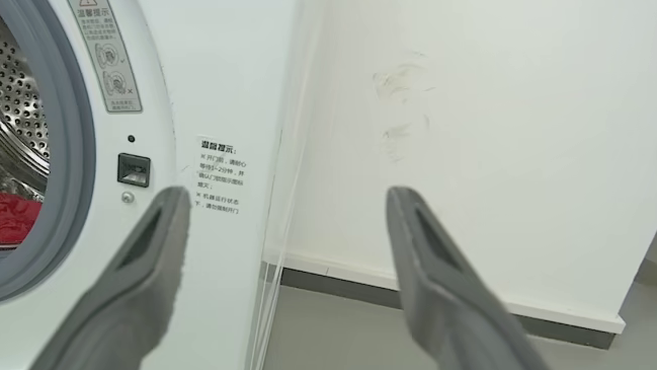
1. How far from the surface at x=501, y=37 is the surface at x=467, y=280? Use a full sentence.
From the surface at x=467, y=280 to the surface at x=501, y=37 it is 84.7 cm.
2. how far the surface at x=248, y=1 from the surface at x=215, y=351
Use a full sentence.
A straight line from the surface at x=248, y=1 to the surface at x=215, y=351 would be 25.0 cm long.
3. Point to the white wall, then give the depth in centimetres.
x=547, y=66, 86.4 cm
